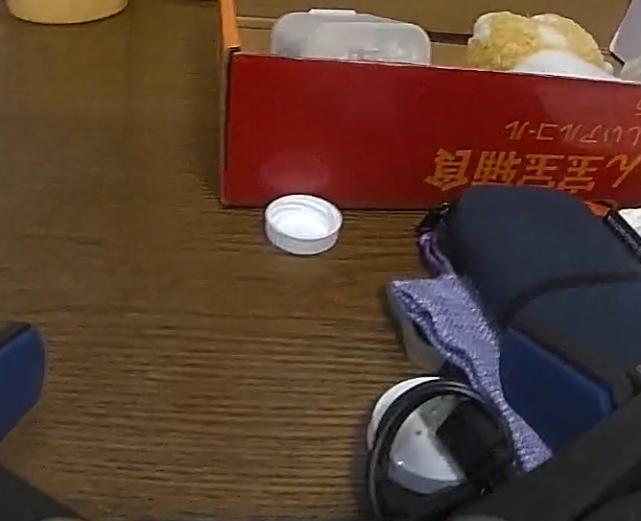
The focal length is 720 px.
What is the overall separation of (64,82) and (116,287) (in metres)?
0.18

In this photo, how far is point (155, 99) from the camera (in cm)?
37.8

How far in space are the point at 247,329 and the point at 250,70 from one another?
9.6 cm

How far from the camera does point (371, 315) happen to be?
26.2cm

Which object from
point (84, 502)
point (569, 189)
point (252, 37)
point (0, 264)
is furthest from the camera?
point (252, 37)

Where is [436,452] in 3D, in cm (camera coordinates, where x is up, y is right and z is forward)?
(-5.4, 3.2, 19.5)

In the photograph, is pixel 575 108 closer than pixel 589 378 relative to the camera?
No

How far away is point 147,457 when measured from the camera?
201 millimetres

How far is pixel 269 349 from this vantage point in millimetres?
242

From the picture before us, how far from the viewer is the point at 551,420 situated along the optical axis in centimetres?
12.3

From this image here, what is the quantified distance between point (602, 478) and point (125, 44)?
1.391 feet

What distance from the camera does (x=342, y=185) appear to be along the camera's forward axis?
301mm

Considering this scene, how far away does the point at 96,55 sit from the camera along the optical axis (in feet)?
1.37

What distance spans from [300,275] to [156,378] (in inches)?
2.94

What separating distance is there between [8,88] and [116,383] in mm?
229

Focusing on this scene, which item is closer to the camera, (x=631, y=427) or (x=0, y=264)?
(x=631, y=427)

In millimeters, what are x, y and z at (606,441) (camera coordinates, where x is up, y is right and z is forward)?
(-23, 35, 82)

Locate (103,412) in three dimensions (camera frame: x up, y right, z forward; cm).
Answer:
(-4.8, -6.6, 21.1)

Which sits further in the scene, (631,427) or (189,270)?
(189,270)

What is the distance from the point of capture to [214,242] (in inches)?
11.23

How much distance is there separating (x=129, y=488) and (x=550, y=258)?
158mm

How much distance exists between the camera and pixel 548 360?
0.410 ft

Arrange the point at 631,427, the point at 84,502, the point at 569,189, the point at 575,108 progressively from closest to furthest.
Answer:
1. the point at 631,427
2. the point at 84,502
3. the point at 575,108
4. the point at 569,189
